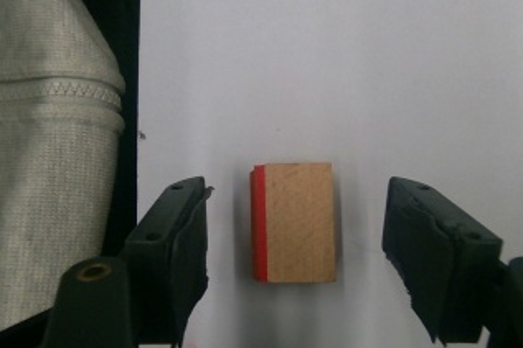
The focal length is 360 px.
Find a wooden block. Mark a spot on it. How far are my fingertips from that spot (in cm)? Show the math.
Where the fingertips would meet: pixel (295, 200), depth ≈ 11.2 cm
Wooden block: pixel (294, 223), depth ≈ 10.3 cm
Forward = object depth - fingertip depth = 10.3 - 11.2 = -0.9 cm
Right of the fingertips ≈ -0.1 cm
Down from the fingertips ≈ 0.6 cm
Straight-line distance = √(forward² + right² + down²) = √((-0.9)² + (-0.1)² + 0.6²) = 1.1 cm
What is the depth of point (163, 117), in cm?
12.8
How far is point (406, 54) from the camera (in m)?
0.12
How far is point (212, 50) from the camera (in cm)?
12.9
